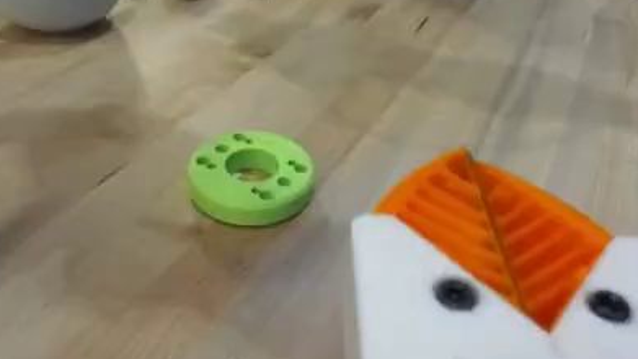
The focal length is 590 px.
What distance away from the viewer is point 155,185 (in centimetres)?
42.7

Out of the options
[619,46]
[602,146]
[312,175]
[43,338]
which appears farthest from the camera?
[619,46]

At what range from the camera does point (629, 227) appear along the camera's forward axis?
17.03 inches

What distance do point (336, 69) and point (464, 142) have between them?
0.15 meters

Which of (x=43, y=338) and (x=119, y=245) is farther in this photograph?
(x=119, y=245)

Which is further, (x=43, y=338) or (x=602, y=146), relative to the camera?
(x=602, y=146)

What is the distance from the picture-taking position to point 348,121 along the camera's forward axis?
0.51m

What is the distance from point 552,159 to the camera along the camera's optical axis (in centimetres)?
49.3

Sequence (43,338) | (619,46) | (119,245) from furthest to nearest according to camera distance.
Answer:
(619,46) > (119,245) > (43,338)

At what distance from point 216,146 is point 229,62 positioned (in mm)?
165

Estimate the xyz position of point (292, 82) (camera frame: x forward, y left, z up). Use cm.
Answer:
(55.5, 2.5, 9.2)

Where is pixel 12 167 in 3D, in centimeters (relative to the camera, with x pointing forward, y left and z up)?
(43.1, 22.1, 0.9)

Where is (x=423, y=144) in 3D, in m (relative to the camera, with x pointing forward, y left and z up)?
(0.494, -0.087, 0.030)

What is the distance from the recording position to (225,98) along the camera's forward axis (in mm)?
523

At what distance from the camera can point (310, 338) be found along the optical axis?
1.109ft

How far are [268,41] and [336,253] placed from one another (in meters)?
0.30

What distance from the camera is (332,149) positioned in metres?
0.48

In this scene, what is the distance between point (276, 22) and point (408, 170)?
0.918 ft

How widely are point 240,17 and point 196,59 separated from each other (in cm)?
10.8

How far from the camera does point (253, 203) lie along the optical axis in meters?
0.39

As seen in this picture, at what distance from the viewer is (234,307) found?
35.1 cm

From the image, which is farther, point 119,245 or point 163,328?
point 119,245

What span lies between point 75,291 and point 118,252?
3.5 centimetres
